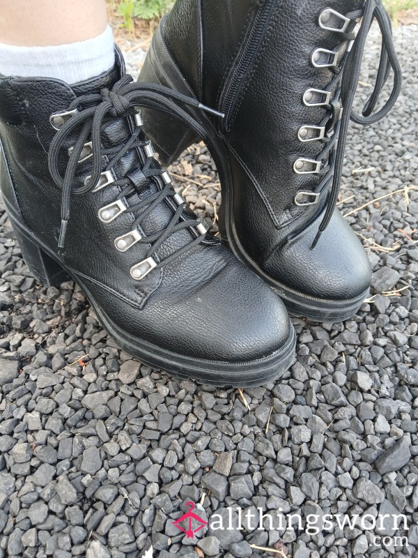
Please tell me how long the chunky block heel at [163, 123] is. In metres, please.
0.084
nearer the camera? the boot toe cap at [230, 318] or the black rubber sole at [217, 150]
boot toe cap
For the chunky block heel at [163, 123] and the boot tongue at [132, 160], whose distance to the camera is larger?
chunky block heel
Based on this photo, what's the distance between the boot toe cap at [230, 318] and the black rubber sole at [217, 150] in metres?
0.139
How much is the width of the boot toe cap at [230, 318] in metres?
0.075
